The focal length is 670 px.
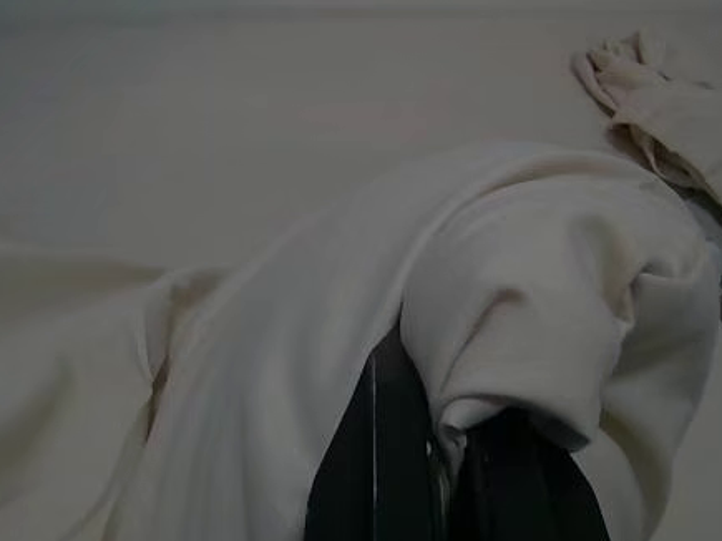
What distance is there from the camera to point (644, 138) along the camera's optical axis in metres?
0.69

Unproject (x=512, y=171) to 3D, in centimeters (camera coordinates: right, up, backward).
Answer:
(3.0, 1.9, -13.0)

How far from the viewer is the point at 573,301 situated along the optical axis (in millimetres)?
82

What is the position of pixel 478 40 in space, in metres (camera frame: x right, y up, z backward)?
(0.158, 0.309, -0.889)

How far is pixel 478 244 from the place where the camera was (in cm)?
9.7

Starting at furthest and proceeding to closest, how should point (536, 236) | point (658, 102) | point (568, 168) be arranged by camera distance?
point (658, 102), point (568, 168), point (536, 236)

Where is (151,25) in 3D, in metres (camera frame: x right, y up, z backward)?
(-0.285, 0.333, -0.905)

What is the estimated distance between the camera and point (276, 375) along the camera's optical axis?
0.12m

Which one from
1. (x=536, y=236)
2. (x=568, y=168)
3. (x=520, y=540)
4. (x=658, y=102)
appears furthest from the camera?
(x=658, y=102)

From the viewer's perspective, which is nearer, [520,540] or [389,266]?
[520,540]

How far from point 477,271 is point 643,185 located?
0.07 meters

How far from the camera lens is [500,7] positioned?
94.6 centimetres

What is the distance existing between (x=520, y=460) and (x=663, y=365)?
5.5 cm

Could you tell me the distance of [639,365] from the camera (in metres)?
0.11

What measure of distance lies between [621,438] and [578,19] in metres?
0.95

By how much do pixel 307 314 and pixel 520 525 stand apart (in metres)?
0.07

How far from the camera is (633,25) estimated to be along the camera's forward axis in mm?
933

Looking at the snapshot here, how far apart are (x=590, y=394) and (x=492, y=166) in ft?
0.22

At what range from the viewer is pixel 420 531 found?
0.07m

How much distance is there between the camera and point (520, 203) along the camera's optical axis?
0.11 metres

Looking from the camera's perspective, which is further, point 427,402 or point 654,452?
point 654,452

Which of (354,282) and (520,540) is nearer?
(520,540)

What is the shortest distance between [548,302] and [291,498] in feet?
0.14
